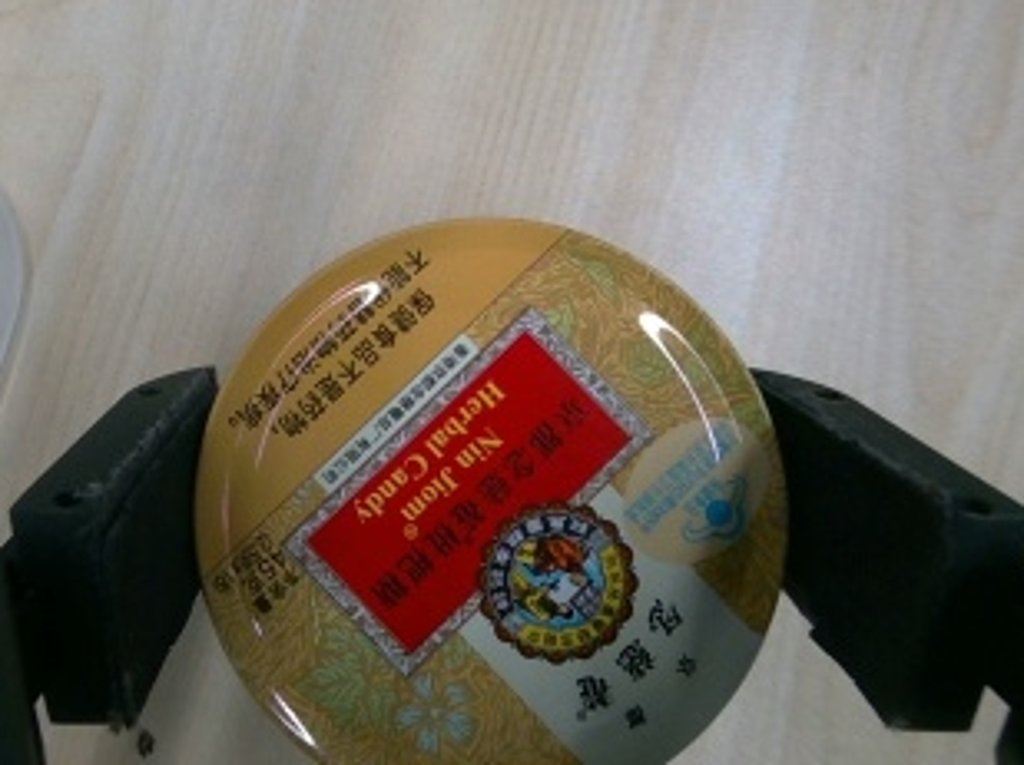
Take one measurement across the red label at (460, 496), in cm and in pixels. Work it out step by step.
True size ≈ 3.3 cm
Opposite edges: (358, 597), (576, 384)
Size in pixels = √((576 − 358)² + (597 − 384)²) = 305 px
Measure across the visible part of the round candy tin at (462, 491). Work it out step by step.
True size ≈ 6.6 cm
Opposite edges: (200, 491), (783, 491)
Size in pixels = 783 − 200 = 583 px
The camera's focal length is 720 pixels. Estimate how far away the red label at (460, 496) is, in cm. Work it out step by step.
Distance from the camera = focal length × true size / size in pixels = 720 × 3.3 / 305 = 7.8 cm
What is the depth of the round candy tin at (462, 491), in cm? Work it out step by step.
Distance from the camera = focal length × true size / size in pixels = 720 × 6.6 / 583 = 8.2 cm
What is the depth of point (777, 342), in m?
0.130
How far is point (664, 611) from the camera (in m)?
0.078
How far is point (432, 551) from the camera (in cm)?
7.8
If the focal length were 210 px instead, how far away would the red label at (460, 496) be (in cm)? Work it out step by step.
Distance from the camera = focal length × true size / size in pixels = 210 × 3.3 / 305 = 2.3 cm
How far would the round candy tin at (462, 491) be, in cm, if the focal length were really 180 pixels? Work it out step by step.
Distance from the camera = focal length × true size / size in pixels = 180 × 6.6 / 583 = 2.0 cm
